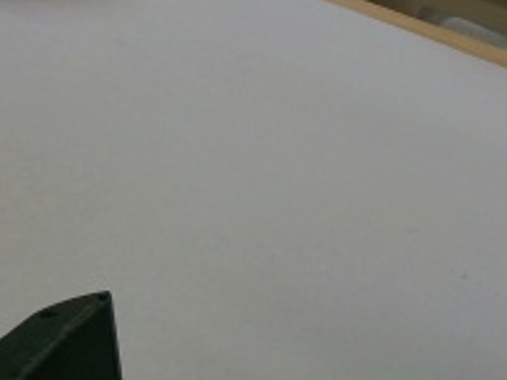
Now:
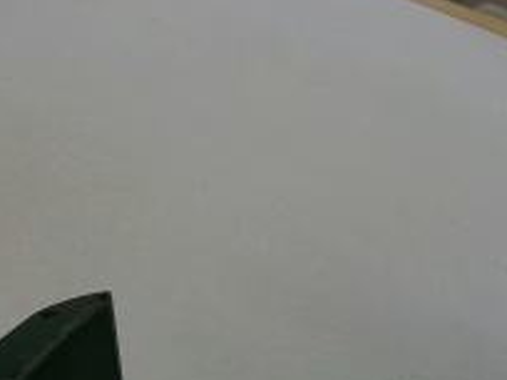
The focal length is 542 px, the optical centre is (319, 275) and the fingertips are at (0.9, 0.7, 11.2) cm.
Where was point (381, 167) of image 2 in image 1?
[348, 183]
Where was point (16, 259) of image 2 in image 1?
out of view
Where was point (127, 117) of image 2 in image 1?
[91, 138]
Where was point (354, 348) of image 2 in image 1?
[319, 358]
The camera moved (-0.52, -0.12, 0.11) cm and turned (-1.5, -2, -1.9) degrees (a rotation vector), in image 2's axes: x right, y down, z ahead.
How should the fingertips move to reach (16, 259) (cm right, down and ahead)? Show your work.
In image 1: out of view, so can't triangulate
Depth by eye ≈ 18.0 cm
Right of the camera = (x - centre x) × depth / focal length = (16 - 319) × 18.0 / 542 = -10.1 cm
Down from the camera = (y - centre y) × depth / focal length = (259 - 275) × 18.0 / 542 = -0.5 cm
From the fingertips = (right, down, depth) - fingertips = (-10.1, -0.5, 18.0) - (0.9, 0.7, 11.2) = (-11.0, -1.2, 6.8) cm
Would the fingertips close on that exact spot? no
